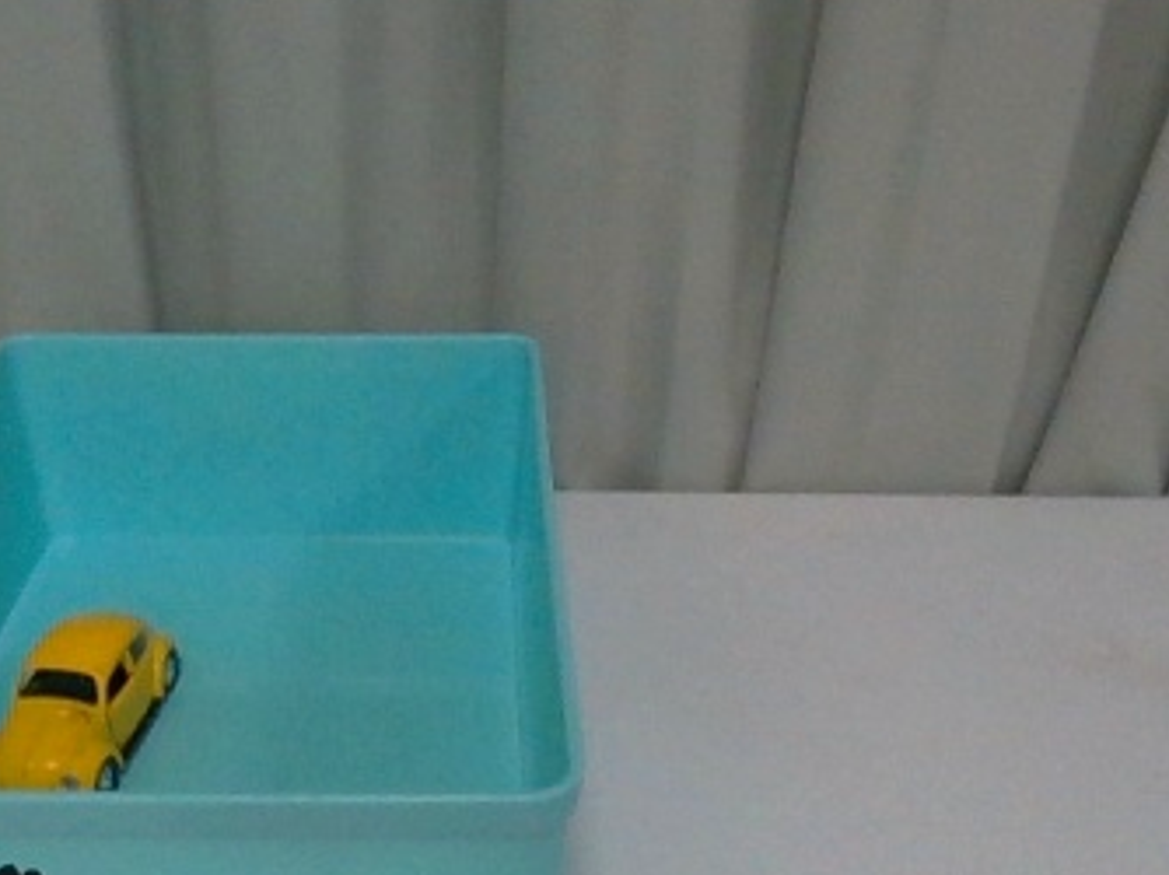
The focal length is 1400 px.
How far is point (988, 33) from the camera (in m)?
0.566
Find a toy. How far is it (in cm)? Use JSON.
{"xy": [99, 670], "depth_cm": 48.9}
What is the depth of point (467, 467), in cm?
62.7
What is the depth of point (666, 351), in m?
0.640
